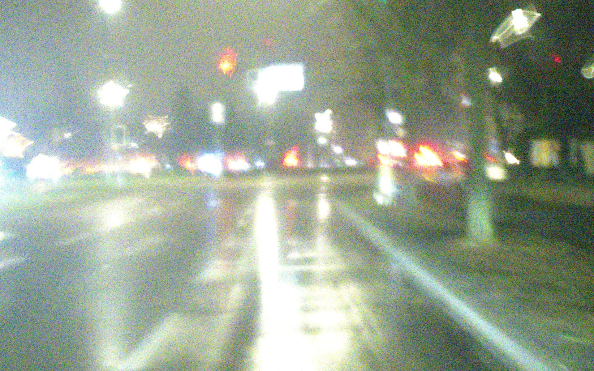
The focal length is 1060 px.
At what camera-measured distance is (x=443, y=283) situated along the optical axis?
1334cm

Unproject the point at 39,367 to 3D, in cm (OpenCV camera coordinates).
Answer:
(-198, 143, 819)

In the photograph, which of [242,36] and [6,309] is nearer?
[6,309]

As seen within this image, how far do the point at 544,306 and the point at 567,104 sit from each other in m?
23.6

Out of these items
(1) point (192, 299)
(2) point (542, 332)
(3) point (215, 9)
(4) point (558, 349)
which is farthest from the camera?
(3) point (215, 9)

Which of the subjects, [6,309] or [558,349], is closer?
[558,349]

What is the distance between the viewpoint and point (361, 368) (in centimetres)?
834

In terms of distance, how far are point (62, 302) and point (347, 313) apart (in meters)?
42.4

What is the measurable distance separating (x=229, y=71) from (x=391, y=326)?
43.8 metres

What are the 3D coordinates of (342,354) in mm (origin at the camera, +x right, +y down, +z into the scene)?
(409, 1465, 9062)

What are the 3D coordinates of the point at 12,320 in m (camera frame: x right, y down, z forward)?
(-2.87, 1.40, 10.76)

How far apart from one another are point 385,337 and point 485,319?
100 cm

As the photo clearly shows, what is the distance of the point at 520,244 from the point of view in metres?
19.3

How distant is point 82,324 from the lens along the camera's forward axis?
10.6 meters

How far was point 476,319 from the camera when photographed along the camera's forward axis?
415 inches

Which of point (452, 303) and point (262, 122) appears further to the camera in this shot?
point (262, 122)

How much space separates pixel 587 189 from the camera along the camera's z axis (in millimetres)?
30253

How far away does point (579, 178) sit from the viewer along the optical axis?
102ft

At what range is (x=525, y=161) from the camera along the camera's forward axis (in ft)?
126

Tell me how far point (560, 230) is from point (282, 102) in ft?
108

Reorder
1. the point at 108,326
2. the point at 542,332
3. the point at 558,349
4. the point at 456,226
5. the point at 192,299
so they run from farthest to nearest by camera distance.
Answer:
the point at 456,226
the point at 192,299
the point at 108,326
the point at 542,332
the point at 558,349

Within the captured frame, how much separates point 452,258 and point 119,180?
42383 millimetres

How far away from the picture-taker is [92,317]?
11.0 metres
